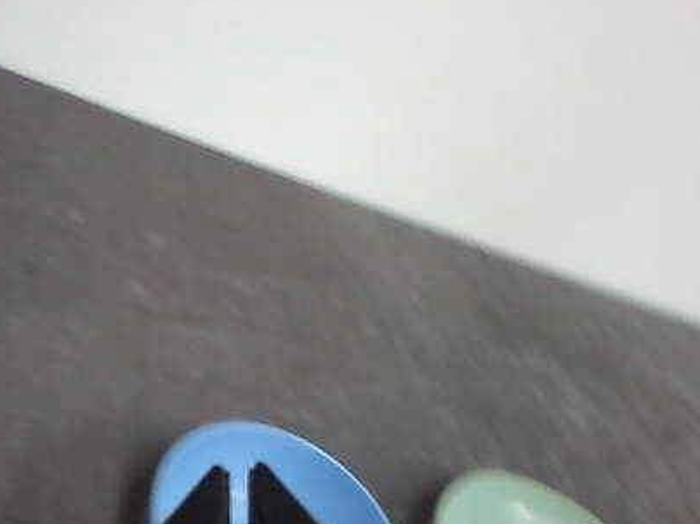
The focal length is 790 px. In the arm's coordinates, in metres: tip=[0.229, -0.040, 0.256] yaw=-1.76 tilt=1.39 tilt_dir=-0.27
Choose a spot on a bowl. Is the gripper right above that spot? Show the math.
Bowl: at (346, 514)
Going straight down, the gripper lands: below the image
Gap right in the image ≈ 0.144 m
Gap up in the image ≈ 0.208 m
Image right, in the arm's axes = (cos(yaw), sin(yaw)) = (cos(-1.76), sin(-1.76)) = (-0.188, -0.982)
Image up, in the arm's axes = (-sin(yaw), cos(yaw)) = (0.982, -0.188)
Move = gap right × image right + gap up × image up = 0.144 × (-0.188, -0.982) + 0.208 × (0.982, -0.188) = (0.177, -0.181) m
Goal = tip + move = (0.229, -0.040) + (0.177, -0.181) = (0.406, -0.221) m
Distance to move = √(0.177² + (-0.181)²) = 0.253 m
Lined up (within 0.02 m)? 0.253 ≥ 0.02, so no
